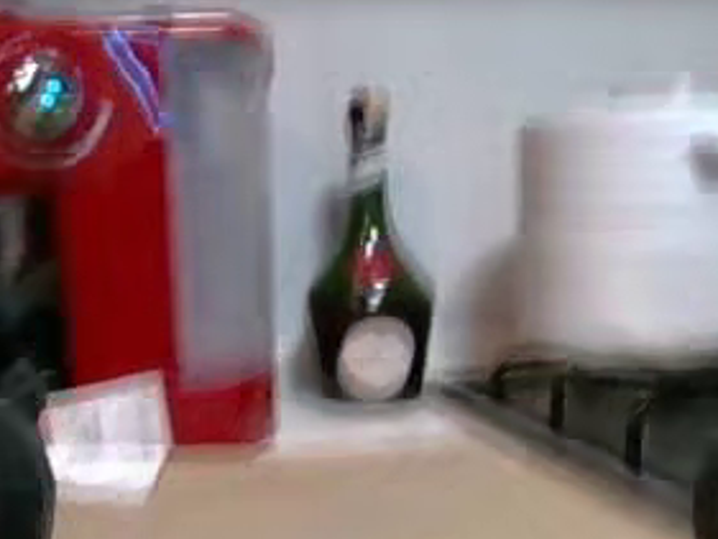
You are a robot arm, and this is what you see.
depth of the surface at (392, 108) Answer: 913 mm, roughly.
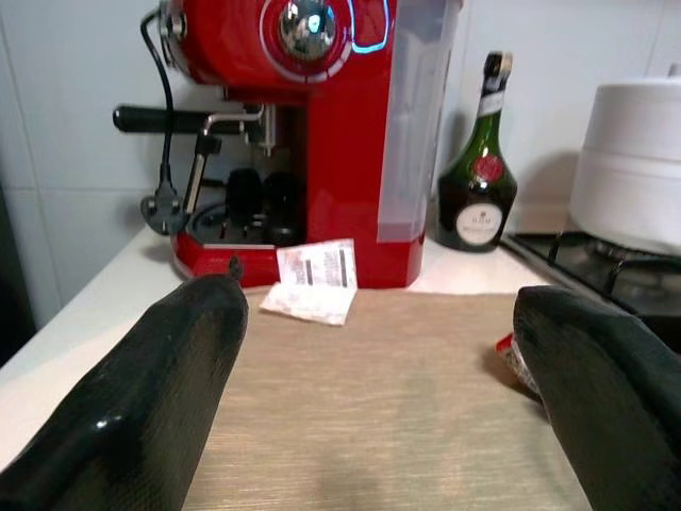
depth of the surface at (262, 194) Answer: 546 mm, roughly.
